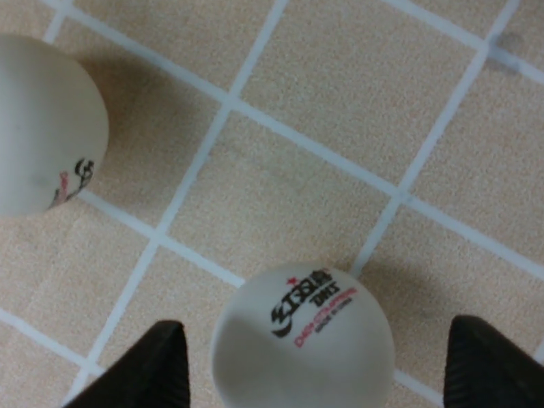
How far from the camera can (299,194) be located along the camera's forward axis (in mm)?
153

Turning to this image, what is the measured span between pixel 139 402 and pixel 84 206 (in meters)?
0.082

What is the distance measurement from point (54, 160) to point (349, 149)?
2.63 inches

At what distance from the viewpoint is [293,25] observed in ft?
0.489

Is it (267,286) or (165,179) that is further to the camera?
(165,179)

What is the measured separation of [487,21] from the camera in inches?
5.60

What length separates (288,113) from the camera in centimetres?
15.1

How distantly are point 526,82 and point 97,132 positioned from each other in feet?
0.322

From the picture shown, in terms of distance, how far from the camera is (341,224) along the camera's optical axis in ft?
0.498

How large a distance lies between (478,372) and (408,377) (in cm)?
5.8

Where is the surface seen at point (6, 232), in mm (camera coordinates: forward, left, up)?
(165, 69, -7)

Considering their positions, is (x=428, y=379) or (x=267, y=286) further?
(x=428, y=379)

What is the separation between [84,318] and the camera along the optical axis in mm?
164

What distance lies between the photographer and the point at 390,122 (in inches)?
5.81

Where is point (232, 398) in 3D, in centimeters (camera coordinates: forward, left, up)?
(12.3, 0.8, -3.9)

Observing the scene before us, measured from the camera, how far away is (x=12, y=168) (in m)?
0.126

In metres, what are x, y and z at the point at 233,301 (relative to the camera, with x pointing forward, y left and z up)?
(0.131, 0.008, -0.021)

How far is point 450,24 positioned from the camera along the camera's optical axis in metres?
0.144

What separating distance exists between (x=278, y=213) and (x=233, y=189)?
1.3cm
